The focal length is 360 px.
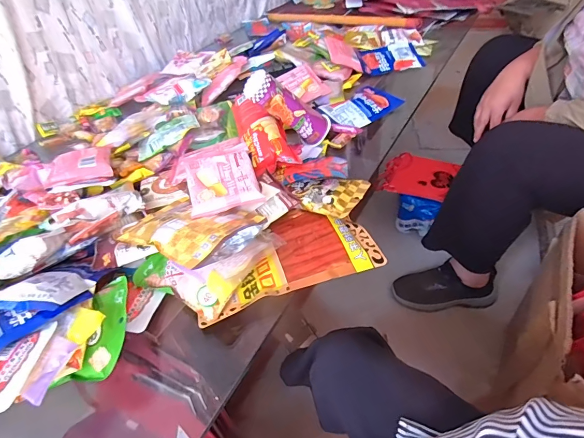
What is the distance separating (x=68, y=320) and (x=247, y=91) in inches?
17.15

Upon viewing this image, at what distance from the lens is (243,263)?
1.567 ft

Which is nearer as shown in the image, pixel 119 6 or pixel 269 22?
pixel 119 6

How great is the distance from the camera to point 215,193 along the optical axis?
52.5 cm

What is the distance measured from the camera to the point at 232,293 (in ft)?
1.60

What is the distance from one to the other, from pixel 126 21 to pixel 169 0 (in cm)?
15.9

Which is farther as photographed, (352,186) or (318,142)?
(318,142)

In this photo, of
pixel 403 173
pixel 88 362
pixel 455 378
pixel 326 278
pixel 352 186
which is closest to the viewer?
pixel 88 362

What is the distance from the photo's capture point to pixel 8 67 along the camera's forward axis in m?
0.77

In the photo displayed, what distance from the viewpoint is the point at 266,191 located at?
0.56 metres

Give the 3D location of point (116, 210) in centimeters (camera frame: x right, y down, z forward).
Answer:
(-26.3, -1.2, 54.5)

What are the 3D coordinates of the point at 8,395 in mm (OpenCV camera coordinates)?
(-282, 176, 363)

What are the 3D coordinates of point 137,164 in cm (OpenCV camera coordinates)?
(-27.1, -9.6, 64.0)

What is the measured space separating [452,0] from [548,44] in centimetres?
40.9

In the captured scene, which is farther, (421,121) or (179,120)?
(421,121)

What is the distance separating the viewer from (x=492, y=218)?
74.7cm

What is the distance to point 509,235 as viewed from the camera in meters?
0.76

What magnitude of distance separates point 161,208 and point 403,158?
78.8 centimetres

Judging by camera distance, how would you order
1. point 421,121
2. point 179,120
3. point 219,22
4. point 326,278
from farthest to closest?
point 421,121
point 219,22
point 179,120
point 326,278

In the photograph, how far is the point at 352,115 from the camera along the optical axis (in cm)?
77.4

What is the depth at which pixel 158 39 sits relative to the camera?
3.419 feet

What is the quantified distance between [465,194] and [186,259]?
58.4 centimetres

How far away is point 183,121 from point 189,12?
60.3 centimetres
